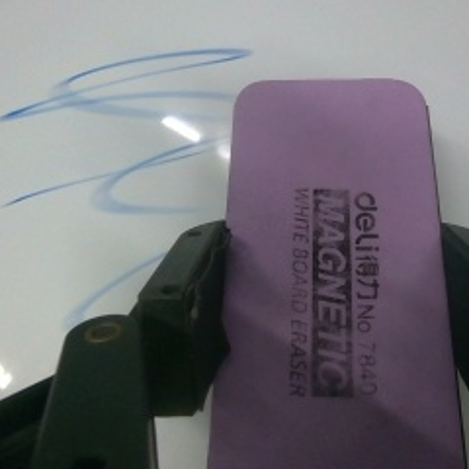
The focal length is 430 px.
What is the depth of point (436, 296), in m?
0.085
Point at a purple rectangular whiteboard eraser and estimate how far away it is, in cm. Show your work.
Pixel: (337, 393)
Edge pixels: (227, 274), (442, 274)
Apparent size = 442 - 227 = 215 px
True size ≈ 4.4 cm
Depth = focal length * true size / apparent size = 430 * 4.4 / 215 = 8.8 cm
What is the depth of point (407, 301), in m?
0.084
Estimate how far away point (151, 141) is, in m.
0.141
